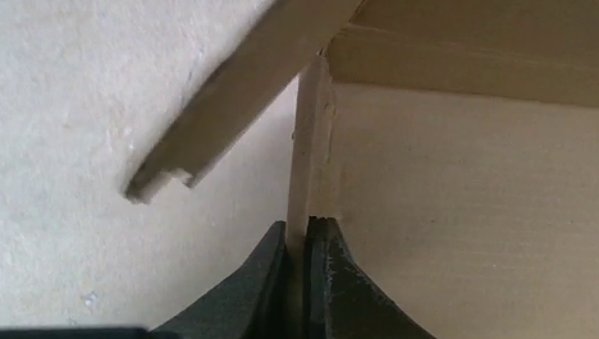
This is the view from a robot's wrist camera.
**Question:** Say whether the point at (68,298) is located less than 0.09 m from the camera that shot this.
1: Yes 2: No
**Answer:** 2

**Question:** What's the distance from my viewpoint to the point at (18,280)?
1: 0.09 m 2: 0.30 m 3: 0.17 m
**Answer:** 3

**Question:** How far does the camera sit from the point at (558,262)?
1: 0.33 m 2: 0.19 m
**Answer:** 2

**Question:** Tell me how far it is between the point at (563,141) and the point at (18,280).
1: 0.18 m 2: 1.55 m 3: 0.76 m 4: 0.37 m
**Answer:** 1

**Question:** Determine whether the point at (268,276) is positioned farther from the camera than the point at (563,141).
1: Yes 2: No
**Answer:** 2

**Question:** the point at (67,23) further than 0.1 m from cam
1: Yes 2: No
**Answer:** 1

**Question:** How far away does the point at (87,104) sit from the point where this was shot?
1: 0.10 m 2: 0.06 m 3: 0.18 m
**Answer:** 3

